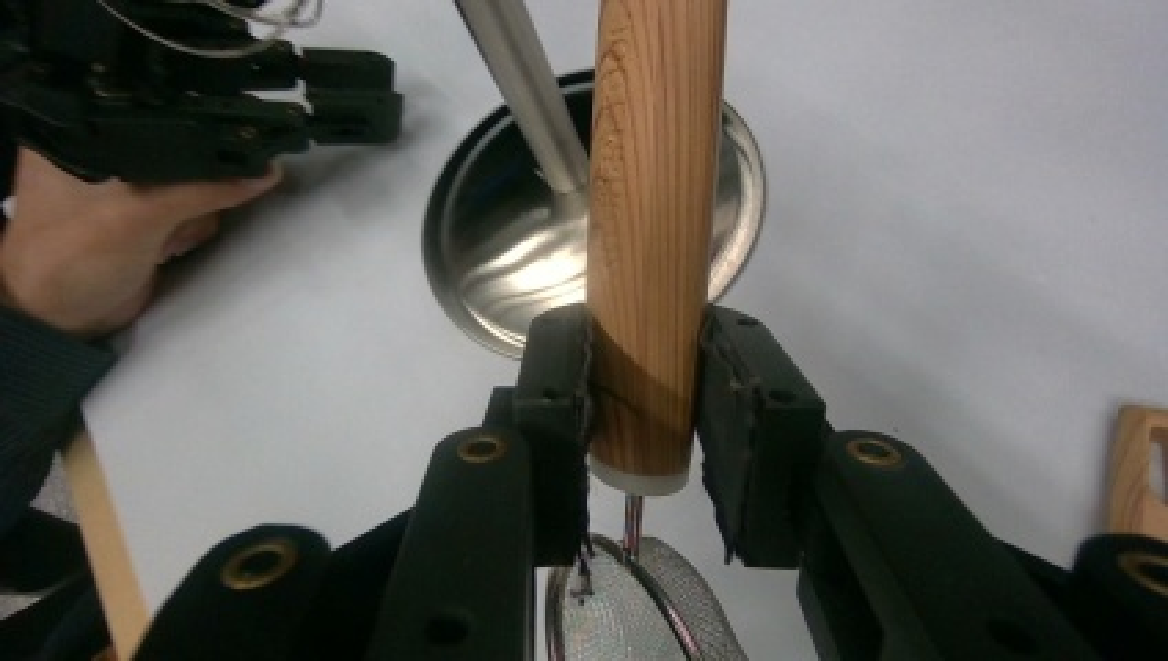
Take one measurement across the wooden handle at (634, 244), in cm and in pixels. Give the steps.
Physical size: about 2.0 cm
Edge pixels: (587, 242), (708, 249)
Size in pixels = sqrt((708 - 587)^2 + (249 - 242)^2) = 121 px
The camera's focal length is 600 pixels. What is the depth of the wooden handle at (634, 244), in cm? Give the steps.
Distance from the camera = focal length * physical size / size in pixels = 600 * 2.0 / 121 = 9.9 cm
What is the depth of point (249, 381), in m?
0.267
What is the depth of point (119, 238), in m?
0.251
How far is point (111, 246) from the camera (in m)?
0.252
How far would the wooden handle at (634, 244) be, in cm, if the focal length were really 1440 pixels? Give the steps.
Distance from the camera = focal length * physical size / size in pixels = 1440 * 2.0 / 121 = 23.8 cm
